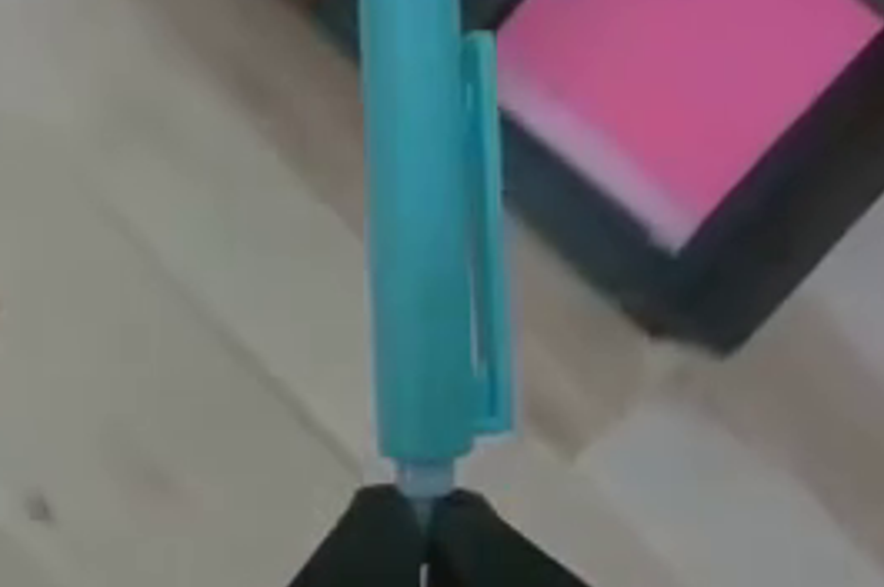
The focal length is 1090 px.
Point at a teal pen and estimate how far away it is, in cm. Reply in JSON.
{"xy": [408, 71], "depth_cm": 10.0}
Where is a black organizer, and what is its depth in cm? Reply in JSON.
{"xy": [812, 158], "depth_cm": 28.7}
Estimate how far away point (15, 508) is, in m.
0.32
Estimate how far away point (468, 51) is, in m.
0.10
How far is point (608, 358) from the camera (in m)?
0.31
